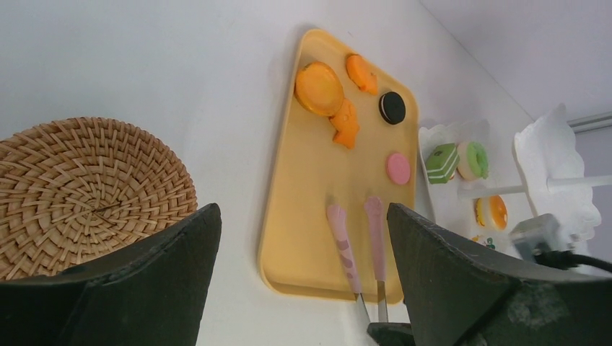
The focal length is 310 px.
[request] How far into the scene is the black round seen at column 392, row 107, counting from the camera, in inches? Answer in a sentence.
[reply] The black round seen at column 392, row 107 appears at a camera distance of 17.3 in.
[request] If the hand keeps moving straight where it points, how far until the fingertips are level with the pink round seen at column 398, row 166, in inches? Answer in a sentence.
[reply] Only counting the approach direction, the pink round seen at column 398, row 166 is forward of the fingertip plane by 8.0 in.
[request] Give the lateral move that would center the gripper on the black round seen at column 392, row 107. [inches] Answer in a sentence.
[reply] To line the gripper up with the black round seen at column 392, row 107, it needs to move 4.8 in to the right.
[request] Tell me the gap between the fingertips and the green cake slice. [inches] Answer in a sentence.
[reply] The green cake slice lies roughly 15.0 in from the fingertips.
